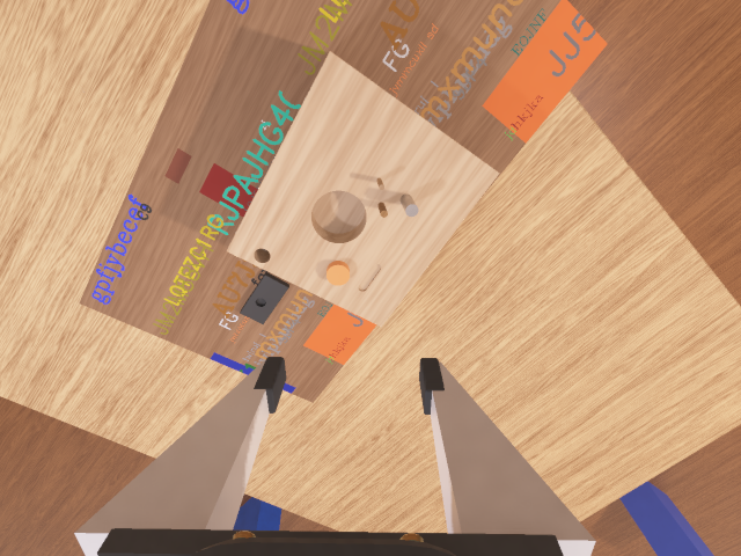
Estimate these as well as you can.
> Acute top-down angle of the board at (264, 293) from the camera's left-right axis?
54 degrees.
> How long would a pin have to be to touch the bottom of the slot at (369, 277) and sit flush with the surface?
0.003 m.
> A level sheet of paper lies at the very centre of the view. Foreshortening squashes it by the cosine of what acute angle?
29 degrees.
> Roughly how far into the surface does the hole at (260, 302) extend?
0.006 m.
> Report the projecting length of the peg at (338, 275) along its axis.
0.010 m.
